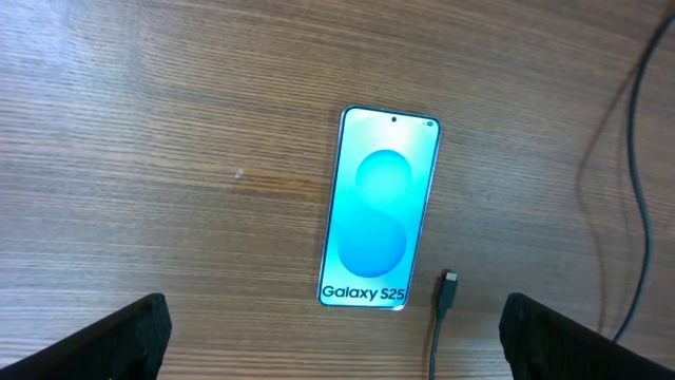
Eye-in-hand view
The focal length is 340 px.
Query: Give the depth of pixel (219, 247) relative to the camera.
Result: 9.4 in
Query: Estimate the real-world distance between pixel (219, 247) and pixel (334, 183).
Result: 3.6 in
Query: How far does pixel (157, 233) lie from the point of view of this shot?
Result: 9.0 in
